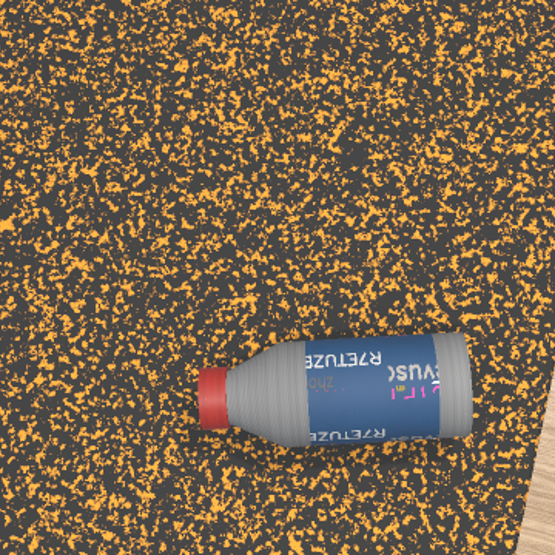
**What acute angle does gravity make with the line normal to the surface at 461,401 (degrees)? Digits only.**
23

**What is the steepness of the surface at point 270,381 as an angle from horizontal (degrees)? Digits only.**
28

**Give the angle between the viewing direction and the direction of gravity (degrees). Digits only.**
11

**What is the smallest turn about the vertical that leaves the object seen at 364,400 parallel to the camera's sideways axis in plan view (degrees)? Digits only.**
3

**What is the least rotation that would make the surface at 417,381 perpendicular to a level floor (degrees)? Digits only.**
89

